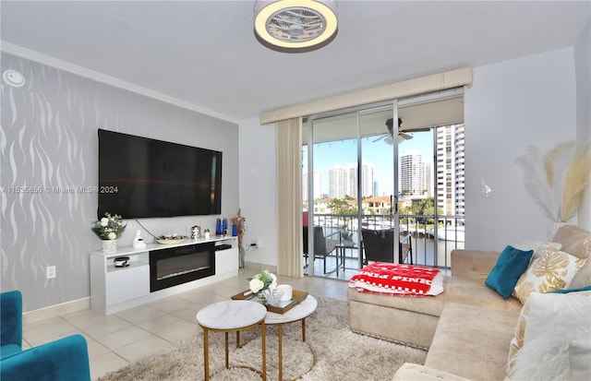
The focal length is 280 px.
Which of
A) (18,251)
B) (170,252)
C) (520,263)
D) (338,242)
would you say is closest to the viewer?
(520,263)

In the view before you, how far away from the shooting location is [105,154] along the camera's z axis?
3.21 metres

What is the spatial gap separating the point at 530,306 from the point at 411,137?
3.83 meters

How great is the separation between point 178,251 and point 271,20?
2.94 m

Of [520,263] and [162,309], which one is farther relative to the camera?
[162,309]

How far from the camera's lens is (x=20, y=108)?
8.77ft

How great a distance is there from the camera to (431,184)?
4785 millimetres

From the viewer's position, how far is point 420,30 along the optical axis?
7.98ft

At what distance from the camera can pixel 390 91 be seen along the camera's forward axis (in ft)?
11.4

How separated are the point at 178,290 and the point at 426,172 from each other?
13.8 feet

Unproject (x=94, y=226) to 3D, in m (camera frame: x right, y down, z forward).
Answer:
(-2.22, 0.40, 3.08)

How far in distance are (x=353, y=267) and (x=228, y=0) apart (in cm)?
392

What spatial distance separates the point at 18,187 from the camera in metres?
2.65

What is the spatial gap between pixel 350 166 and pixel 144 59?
2902mm

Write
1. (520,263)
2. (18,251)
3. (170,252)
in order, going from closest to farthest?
(520,263), (18,251), (170,252)

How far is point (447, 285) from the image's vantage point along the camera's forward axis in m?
2.25

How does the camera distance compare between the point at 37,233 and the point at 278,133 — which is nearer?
the point at 37,233

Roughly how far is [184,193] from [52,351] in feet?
10.3

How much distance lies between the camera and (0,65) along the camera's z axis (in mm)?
2564

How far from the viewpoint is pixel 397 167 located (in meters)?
3.79

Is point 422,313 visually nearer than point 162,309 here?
Yes

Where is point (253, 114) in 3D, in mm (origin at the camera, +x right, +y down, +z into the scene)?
(-722, -1302, 4789)

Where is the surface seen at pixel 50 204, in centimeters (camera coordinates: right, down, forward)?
(-251, 14, 285)
